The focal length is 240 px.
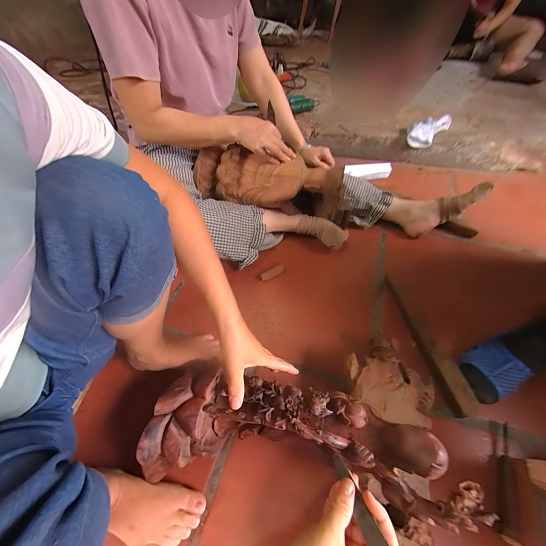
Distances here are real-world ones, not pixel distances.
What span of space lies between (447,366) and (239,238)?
533mm

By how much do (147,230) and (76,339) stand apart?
16.0cm

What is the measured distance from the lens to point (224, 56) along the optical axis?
621 millimetres

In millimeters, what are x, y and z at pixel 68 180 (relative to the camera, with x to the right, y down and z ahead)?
(-156, -70, 186)

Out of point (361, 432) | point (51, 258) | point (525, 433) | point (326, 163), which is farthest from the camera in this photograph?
point (326, 163)

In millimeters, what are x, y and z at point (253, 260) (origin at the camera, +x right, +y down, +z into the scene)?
(-51, -36, 654)

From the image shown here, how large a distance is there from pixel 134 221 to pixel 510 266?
2.904 feet

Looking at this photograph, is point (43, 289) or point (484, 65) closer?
point (43, 289)

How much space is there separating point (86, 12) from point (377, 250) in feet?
2.693

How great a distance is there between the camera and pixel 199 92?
610 mm

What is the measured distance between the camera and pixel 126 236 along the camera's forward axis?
0.214 m

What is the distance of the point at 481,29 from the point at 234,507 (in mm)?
2739

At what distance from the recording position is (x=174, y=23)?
0.488 meters

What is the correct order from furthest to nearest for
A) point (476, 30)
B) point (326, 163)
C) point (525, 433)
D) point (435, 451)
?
point (476, 30) → point (326, 163) → point (525, 433) → point (435, 451)

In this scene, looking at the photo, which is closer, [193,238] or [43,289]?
[43,289]

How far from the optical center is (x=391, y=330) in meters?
0.577

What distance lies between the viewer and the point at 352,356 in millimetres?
468

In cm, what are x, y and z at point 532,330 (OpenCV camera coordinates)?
(51.8, 11.5, 48.7)

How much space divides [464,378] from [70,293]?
636mm

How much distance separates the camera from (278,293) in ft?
2.114

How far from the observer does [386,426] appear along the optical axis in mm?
332

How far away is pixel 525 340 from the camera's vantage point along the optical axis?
19.31 inches

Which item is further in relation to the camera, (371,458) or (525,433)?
(525,433)
